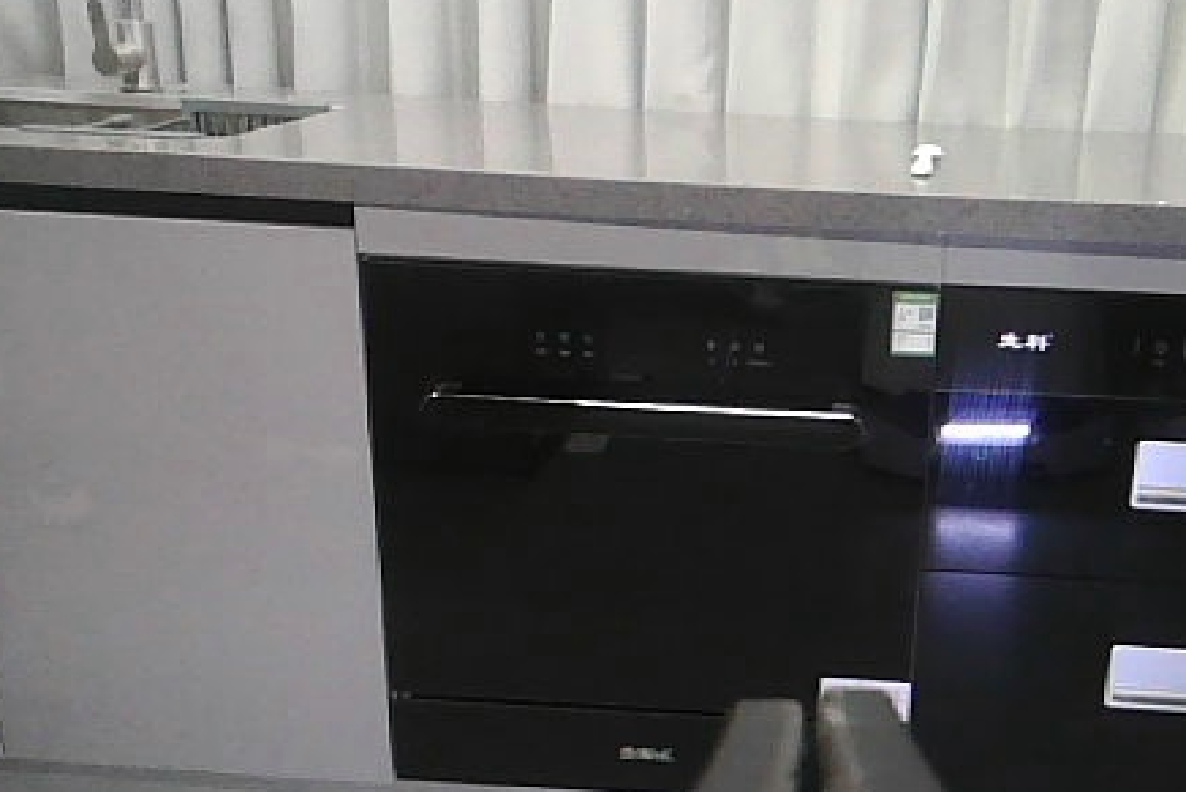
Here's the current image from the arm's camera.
Give me the depth of the black oven at <648, 477>. (Unit: cm) Roughly is fine. Leave out the unit.
Answer:
141
I need the width of the black oven at <648, 477>. (Unit: cm) Roughly is fine. Leave out the unit.
Answer:
57
